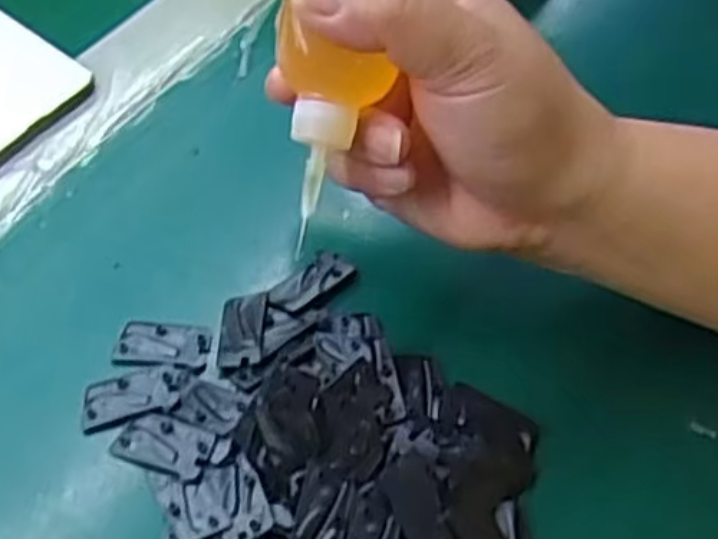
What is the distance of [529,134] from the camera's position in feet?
0.964

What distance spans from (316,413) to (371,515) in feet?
0.124

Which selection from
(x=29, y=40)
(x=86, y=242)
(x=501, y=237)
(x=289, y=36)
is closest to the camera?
(x=289, y=36)

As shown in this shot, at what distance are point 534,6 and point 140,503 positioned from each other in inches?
11.67

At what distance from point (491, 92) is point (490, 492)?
0.451 ft

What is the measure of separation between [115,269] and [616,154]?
0.194 metres

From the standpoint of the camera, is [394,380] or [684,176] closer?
[684,176]

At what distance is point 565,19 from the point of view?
1.587 ft

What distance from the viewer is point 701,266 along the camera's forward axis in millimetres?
327

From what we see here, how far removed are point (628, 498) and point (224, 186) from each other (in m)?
0.195

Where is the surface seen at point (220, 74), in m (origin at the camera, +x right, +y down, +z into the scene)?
(-0.062, -0.087, 0.427)

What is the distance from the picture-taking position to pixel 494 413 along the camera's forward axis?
1.165ft

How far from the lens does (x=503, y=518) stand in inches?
13.24

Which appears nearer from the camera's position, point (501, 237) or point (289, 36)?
point (289, 36)

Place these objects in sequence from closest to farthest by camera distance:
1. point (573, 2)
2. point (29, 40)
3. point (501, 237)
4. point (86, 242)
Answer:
point (501, 237), point (86, 242), point (29, 40), point (573, 2)

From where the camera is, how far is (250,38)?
0.441m

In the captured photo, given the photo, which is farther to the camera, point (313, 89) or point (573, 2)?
point (573, 2)

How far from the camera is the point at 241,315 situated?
14.47 inches

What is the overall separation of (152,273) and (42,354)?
0.166 ft

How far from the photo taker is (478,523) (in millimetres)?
332

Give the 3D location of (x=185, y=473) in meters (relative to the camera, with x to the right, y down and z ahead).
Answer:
(-0.058, 0.068, 0.337)

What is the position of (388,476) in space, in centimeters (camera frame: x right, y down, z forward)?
(1.0, 6.8, 33.0)

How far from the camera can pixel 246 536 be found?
1.063 ft
